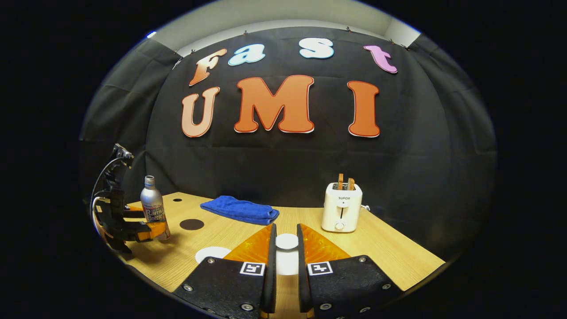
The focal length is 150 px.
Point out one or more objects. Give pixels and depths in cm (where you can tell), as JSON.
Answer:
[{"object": "table", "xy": [390, 248]}, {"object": "coaster", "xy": [192, 224], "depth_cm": 38.1}, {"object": "teacup lid", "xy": [286, 241]}, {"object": "blue towel", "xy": [239, 209], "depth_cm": 53.0}]

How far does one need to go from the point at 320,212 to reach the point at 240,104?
0.660 metres

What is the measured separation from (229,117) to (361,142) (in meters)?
0.597

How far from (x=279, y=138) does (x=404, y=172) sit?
23.69 inches

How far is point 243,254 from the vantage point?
8.3cm

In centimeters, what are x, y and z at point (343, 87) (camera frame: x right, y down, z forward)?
(25.8, -36.8, 50.3)

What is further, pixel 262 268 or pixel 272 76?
pixel 272 76

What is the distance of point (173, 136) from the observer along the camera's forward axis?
2.156ft

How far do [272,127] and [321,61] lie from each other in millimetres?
453

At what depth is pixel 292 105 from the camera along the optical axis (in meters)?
0.557

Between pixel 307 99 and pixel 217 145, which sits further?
pixel 217 145

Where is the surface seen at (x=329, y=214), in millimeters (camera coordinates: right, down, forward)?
(136, 179, 388)

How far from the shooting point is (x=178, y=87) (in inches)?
24.98

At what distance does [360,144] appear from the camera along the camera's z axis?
52.4cm

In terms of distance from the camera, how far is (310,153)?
1.884ft

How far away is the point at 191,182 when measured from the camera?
2.196 ft

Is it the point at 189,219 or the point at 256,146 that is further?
the point at 256,146

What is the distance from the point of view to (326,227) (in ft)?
1.291
